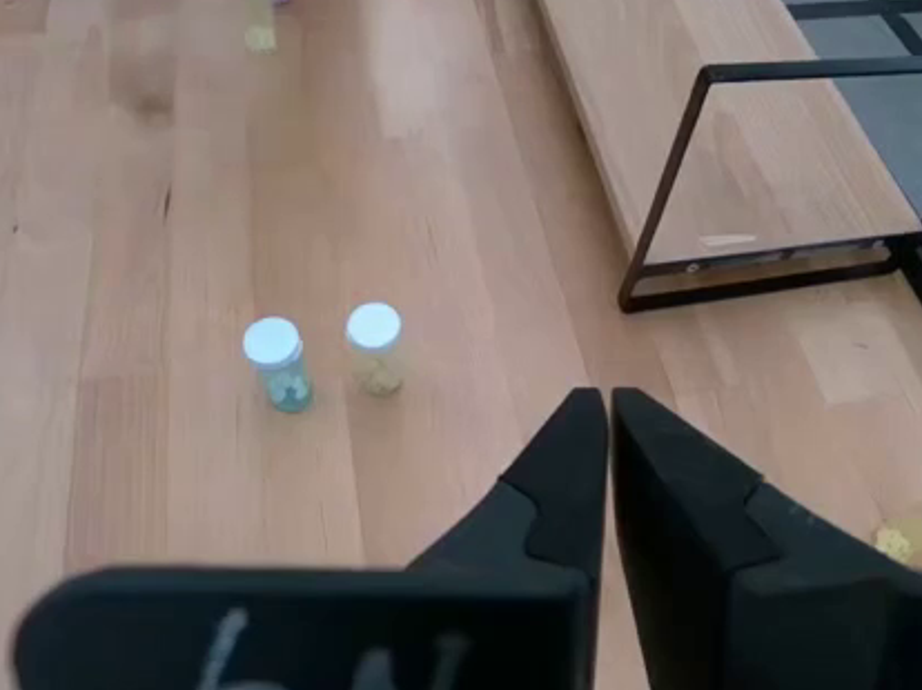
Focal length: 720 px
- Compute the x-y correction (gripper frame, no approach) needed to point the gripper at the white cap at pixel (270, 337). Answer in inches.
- left 5.5 in / down 3.2 in
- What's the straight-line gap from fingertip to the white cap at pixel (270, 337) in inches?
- 11.0 in
